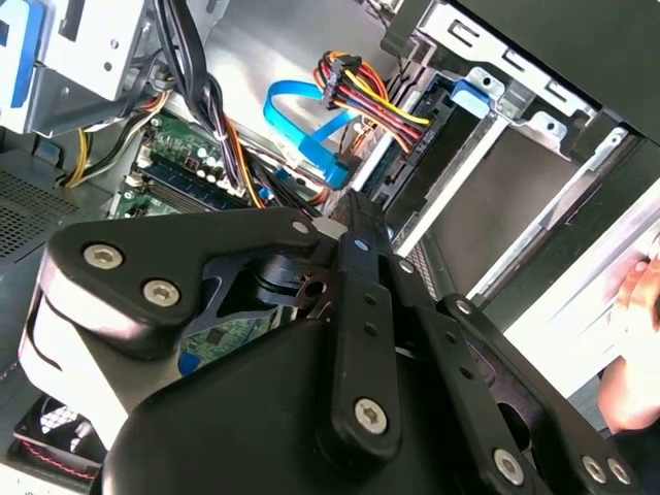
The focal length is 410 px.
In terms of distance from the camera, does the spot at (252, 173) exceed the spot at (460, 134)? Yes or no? Yes
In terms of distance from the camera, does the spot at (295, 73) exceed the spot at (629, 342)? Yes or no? No
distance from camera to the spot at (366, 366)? 7.5cm
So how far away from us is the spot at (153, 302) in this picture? 7.2cm
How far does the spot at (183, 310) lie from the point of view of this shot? 7.4cm
